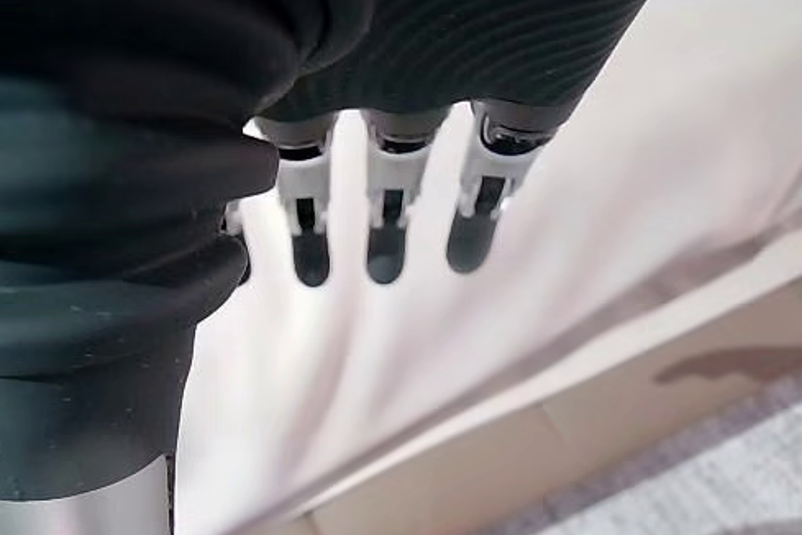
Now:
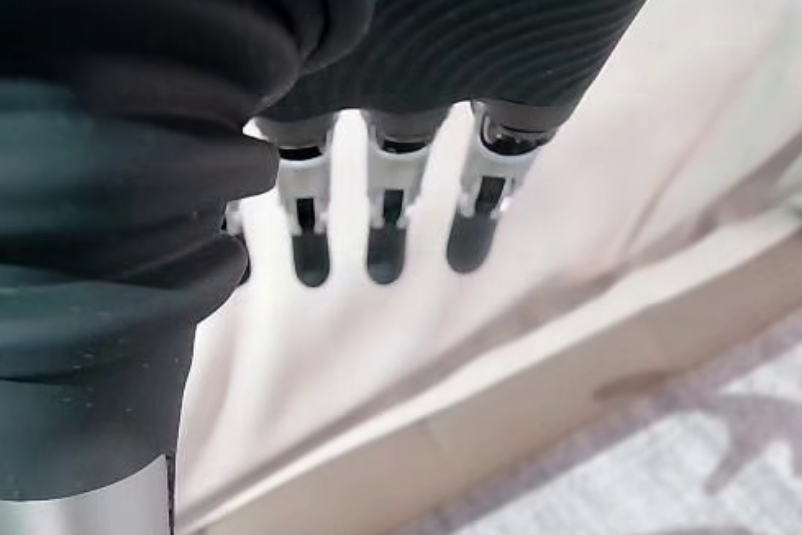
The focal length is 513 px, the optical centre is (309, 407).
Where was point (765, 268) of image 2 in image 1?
out of view
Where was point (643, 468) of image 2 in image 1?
[782, 455]
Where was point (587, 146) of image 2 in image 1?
[738, 97]
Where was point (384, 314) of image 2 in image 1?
[496, 295]
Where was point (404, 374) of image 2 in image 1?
[520, 355]
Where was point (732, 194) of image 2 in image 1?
out of view
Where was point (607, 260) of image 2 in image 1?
[757, 224]
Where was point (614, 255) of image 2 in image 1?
[763, 216]
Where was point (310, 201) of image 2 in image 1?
on the gripper
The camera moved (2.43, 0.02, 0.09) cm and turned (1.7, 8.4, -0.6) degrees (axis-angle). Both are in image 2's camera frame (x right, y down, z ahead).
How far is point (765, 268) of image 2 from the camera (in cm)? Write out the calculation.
In image 1: out of view, so can't triangulate
Depth ≈ 48.4 cm
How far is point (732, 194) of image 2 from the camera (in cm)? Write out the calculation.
In image 1: out of view, so can't triangulate
Depth ≈ 41.0 cm
